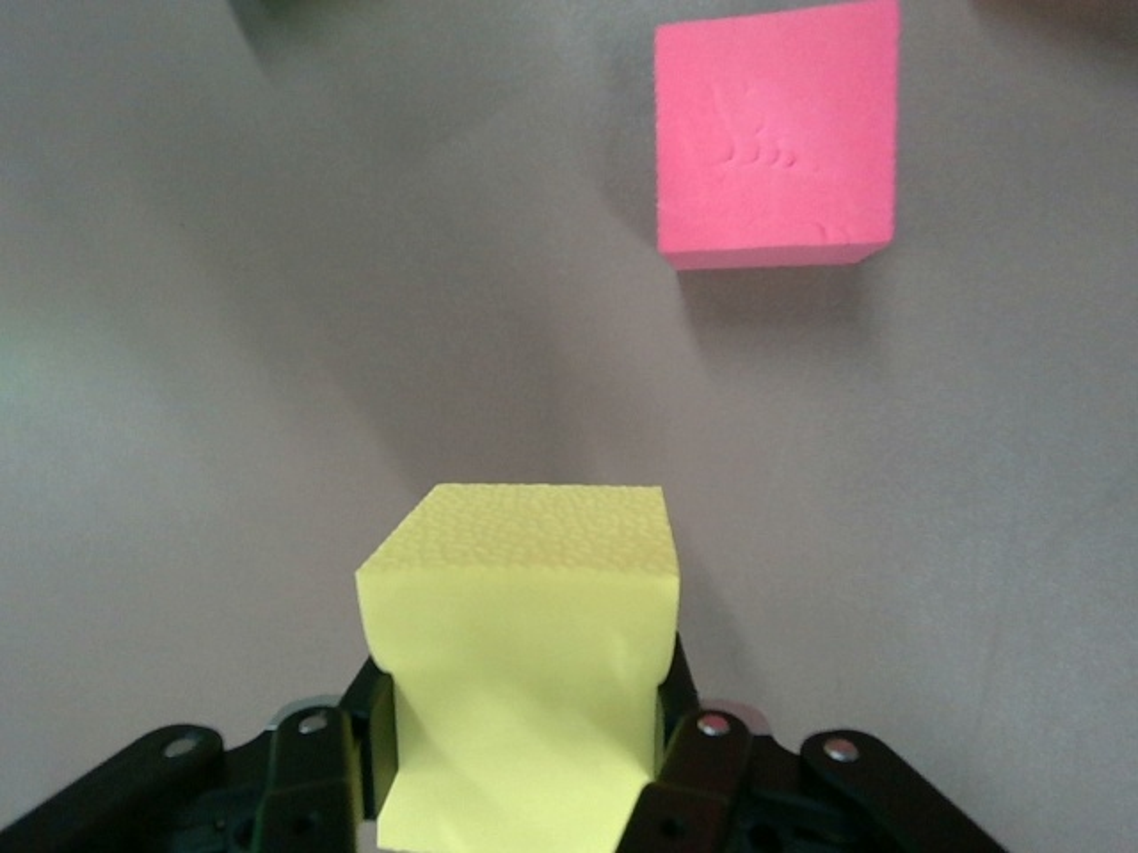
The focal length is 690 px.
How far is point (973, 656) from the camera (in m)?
0.243
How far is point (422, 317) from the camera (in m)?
0.271
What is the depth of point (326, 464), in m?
0.290
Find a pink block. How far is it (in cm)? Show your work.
Pixel: (776, 105)
Edge pixels: (658, 137), (894, 132)
Size in the image = sqrt((894 - 658)^2 + (137 - 132)^2) = 236 px
Actual size: about 6.0 cm
Distance from the camera = focal length * actual size / size in the image = 690 * 6.0 / 236 = 17.5 cm
